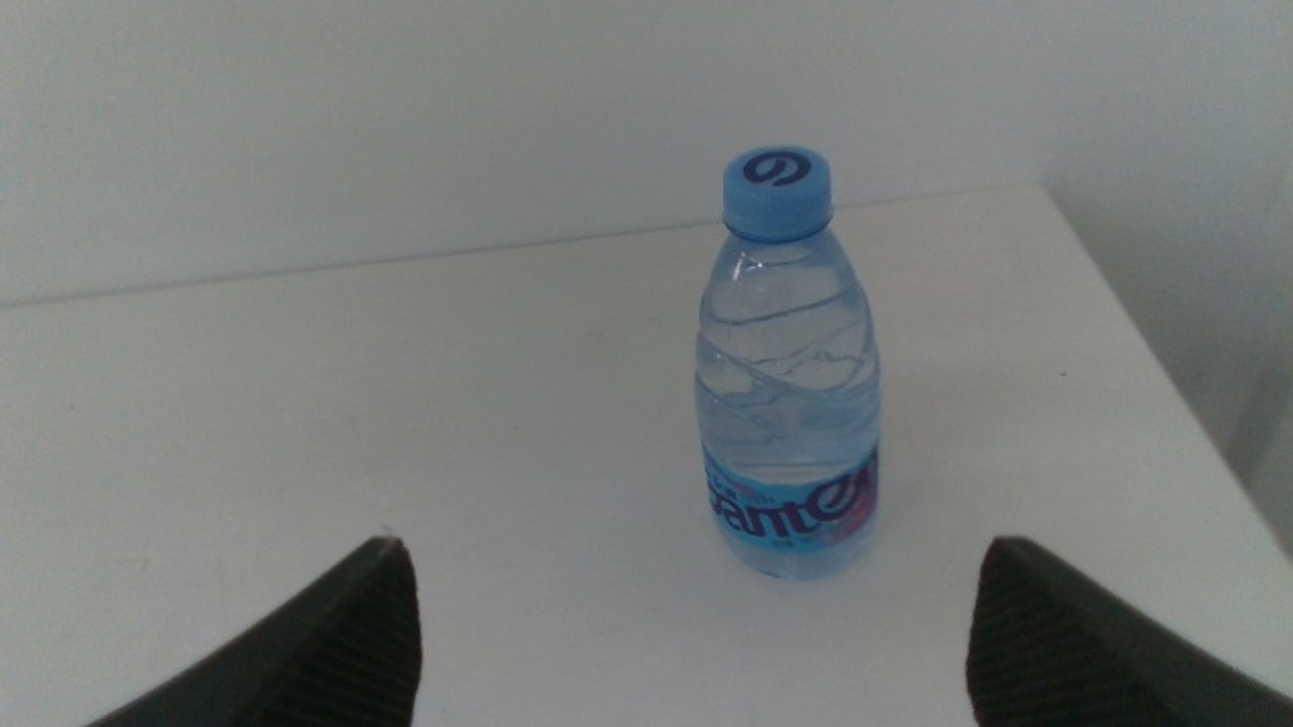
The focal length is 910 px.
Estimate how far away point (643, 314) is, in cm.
50.0
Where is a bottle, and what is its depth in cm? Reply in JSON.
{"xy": [788, 356], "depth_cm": 28.3}
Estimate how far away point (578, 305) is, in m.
0.515
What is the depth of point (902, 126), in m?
0.515
